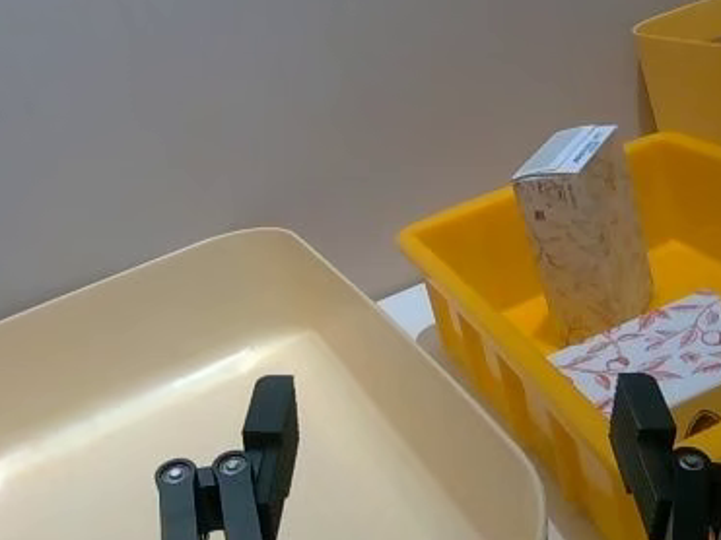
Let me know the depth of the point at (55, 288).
458 millimeters.
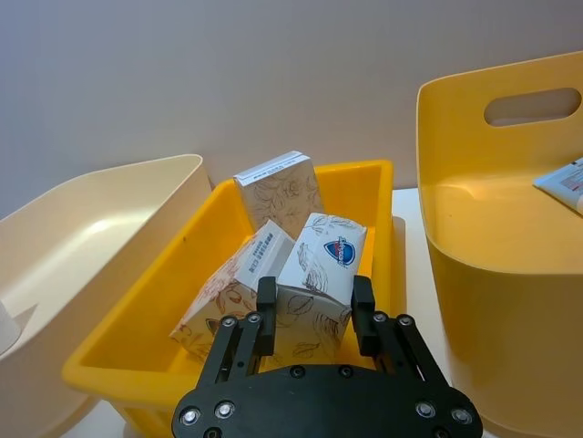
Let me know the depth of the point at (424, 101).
338 millimeters.
